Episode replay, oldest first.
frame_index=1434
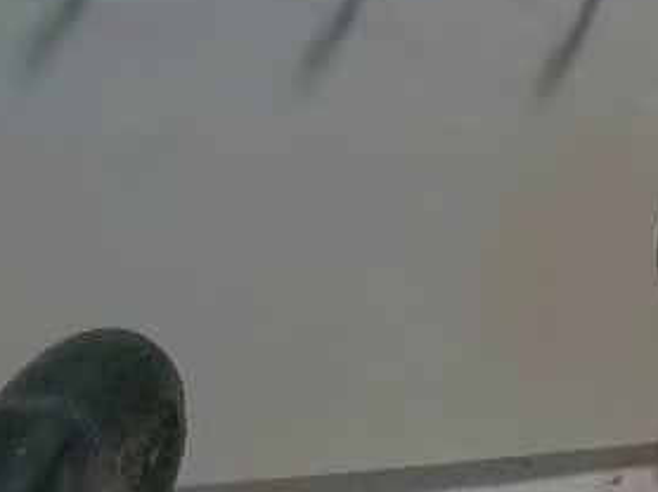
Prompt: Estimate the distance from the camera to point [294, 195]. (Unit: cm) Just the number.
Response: 24.0

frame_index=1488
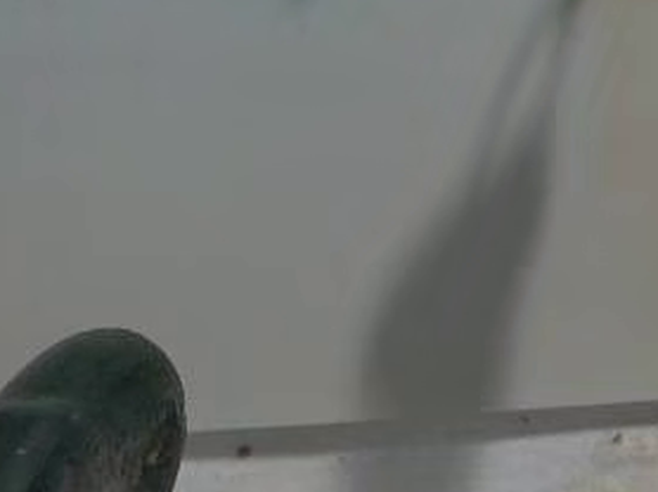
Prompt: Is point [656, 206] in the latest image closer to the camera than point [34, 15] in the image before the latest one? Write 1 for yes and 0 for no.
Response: 0

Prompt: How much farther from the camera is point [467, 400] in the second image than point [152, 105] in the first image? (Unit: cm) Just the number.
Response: 3.8

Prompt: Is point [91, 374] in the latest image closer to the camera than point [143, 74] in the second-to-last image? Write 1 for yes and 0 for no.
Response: 1

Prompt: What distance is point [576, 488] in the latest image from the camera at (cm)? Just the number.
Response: 28.6

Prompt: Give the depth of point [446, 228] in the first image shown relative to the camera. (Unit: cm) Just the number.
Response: 25.1

